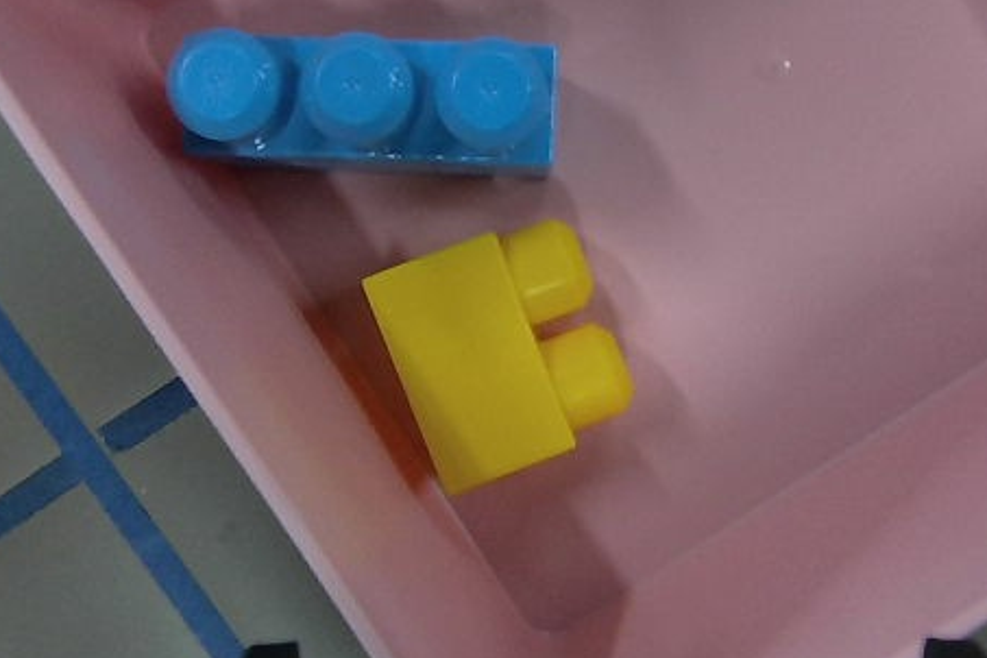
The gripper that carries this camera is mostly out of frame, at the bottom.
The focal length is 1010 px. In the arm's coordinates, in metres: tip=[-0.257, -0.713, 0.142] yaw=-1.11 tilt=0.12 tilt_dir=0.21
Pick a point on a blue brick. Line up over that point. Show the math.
Blue brick: at (345, 101)
Spot straight below the gripper: (569, 483)
Gap right in the image ~ -0.054 m
Gap up in the image ~ 0.101 m
Image right, in the arm's axes = (cos(yaw), sin(yaw)) = (cos(-1.11), sin(-1.11)) = (0.445, -0.896)
Image up, in the arm's axes = (-sin(yaw), cos(yaw)) = (0.896, 0.445)
Move = gap right * image right + gap up * image up = -0.054 * (0.445, -0.896) + 0.101 * (0.896, 0.445) = (0.066, 0.093) m
Goal = tip + move = (-0.257, -0.713) + (0.066, 0.093) = (-0.191, -0.620) m
Distance to move = sqrt(0.066**2 + 0.093**2) = 0.114 m
Lined up before the move (within 0.02 m)? 0.114 >= 0.02, so no
